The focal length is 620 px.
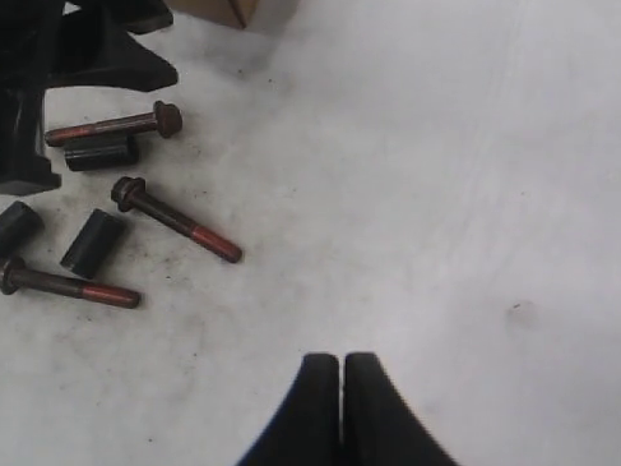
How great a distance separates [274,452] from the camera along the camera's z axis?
0.082 meters

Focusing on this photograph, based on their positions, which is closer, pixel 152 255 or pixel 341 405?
pixel 341 405

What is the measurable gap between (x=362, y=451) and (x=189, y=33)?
32.1cm

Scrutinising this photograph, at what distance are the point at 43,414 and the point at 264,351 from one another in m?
0.115

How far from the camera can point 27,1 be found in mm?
206

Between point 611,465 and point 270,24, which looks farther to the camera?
point 270,24

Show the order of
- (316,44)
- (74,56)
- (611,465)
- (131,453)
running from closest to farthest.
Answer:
(74,56)
(611,465)
(131,453)
(316,44)

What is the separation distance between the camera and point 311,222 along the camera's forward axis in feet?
1.083

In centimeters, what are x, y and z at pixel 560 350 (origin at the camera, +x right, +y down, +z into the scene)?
(12.2, 5.7, 30.2)

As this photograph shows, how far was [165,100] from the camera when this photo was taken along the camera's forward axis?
354 millimetres

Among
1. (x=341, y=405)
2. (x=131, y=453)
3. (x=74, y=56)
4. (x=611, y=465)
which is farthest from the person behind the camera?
(x=131, y=453)

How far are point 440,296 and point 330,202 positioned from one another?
76 mm

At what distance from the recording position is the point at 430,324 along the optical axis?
1.023ft

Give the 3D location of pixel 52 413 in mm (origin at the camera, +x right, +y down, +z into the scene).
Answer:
(-129, 90, 324)

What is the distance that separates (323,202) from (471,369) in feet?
0.373

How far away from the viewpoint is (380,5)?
351 mm

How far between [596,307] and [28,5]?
275 millimetres

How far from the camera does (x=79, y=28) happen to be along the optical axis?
0.234 meters

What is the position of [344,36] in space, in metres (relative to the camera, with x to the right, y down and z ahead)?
(0.019, -0.111, 0.350)

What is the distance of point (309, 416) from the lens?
9.1 cm

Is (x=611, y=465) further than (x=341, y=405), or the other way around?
(x=611, y=465)

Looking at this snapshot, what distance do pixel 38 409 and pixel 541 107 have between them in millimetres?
303

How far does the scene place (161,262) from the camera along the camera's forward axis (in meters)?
0.334
